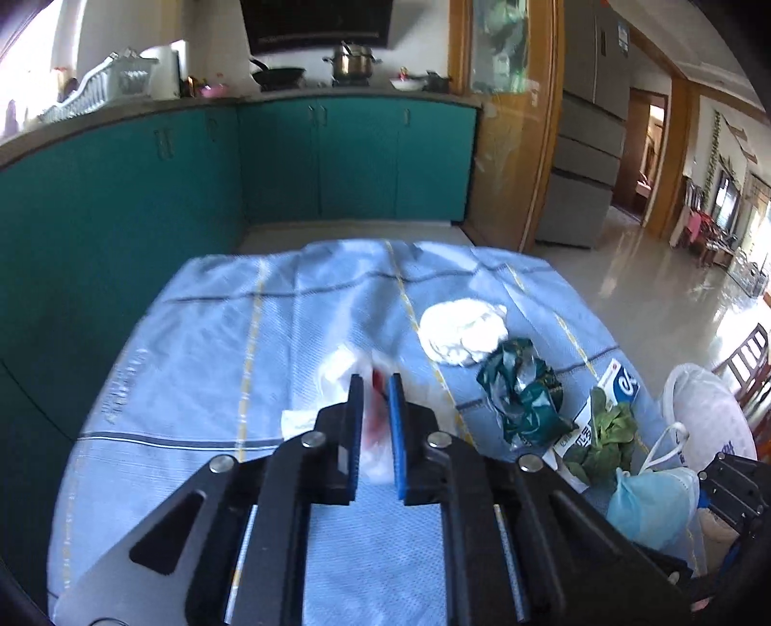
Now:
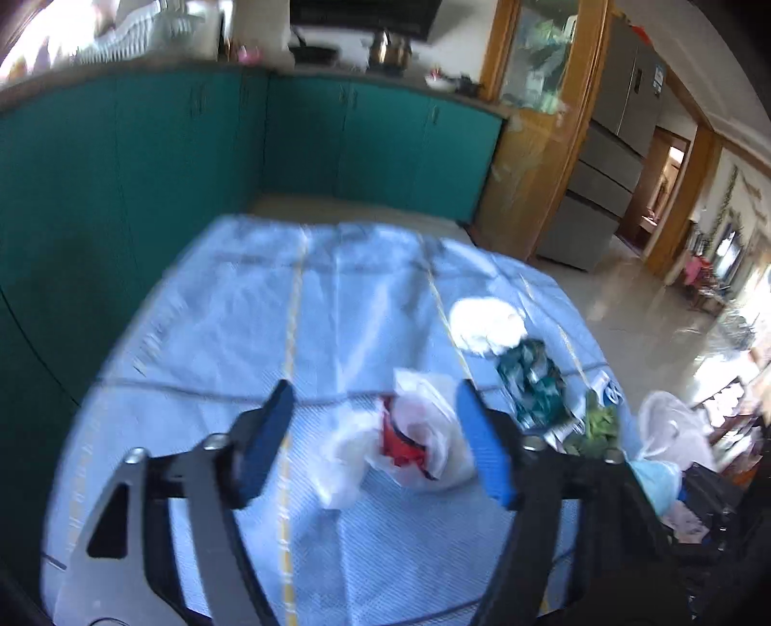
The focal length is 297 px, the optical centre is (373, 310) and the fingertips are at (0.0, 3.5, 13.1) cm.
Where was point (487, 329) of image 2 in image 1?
[460, 334]
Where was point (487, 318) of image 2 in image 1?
[458, 322]
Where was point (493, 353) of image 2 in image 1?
[473, 360]
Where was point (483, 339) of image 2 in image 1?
[457, 346]
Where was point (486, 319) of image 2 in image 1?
[457, 323]
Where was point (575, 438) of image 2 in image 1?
[578, 452]
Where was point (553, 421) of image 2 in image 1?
[549, 435]
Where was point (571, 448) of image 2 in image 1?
[574, 464]
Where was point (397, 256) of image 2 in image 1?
[362, 269]
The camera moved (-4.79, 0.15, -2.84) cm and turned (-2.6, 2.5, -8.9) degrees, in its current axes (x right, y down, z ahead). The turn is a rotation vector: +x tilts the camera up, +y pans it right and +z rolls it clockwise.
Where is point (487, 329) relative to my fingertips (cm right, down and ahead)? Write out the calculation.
Match in image 1: (460, 334)
Lens distortion: too large to triangulate
Estimated depth: about 24.4 cm
Right of the camera: about 9.9 cm
Down from the camera: about 1.6 cm
From the fingertips = (right, down, depth) - fingertips = (9.9, 1.6, 24.4) - (0.0, 3.5, 13.1) = (9.9, -1.9, 11.3) cm
Between the fingers? no
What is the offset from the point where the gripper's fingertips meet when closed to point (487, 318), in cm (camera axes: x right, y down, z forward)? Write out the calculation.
Match in image 1: (458, 322)
Lens distortion: too large to triangulate
Estimated depth: about 24.7 cm
Right of the camera: about 10.0 cm
Down from the camera: about 0.7 cm
From the fingertips = (right, down, depth) - fingertips = (10.0, 0.7, 24.7) - (0.0, 3.5, 13.1) = (10.0, -2.8, 11.6) cm
Between the fingers? no
